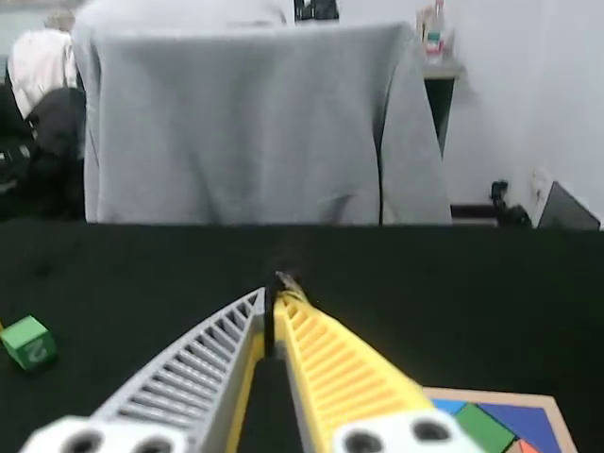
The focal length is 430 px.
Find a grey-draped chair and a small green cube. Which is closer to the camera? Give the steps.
Grey-draped chair: pixel (256, 124), depth ≈ 65.8 cm
Small green cube: pixel (27, 343), depth ≈ 38.3 cm
Compare the depths: 38.3 < 65.8
Answer: small green cube
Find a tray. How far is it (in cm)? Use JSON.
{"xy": [557, 415], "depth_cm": 31.1}
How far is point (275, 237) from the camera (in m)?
0.552
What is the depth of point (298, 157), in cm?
68.1
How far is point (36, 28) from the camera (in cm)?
199.4
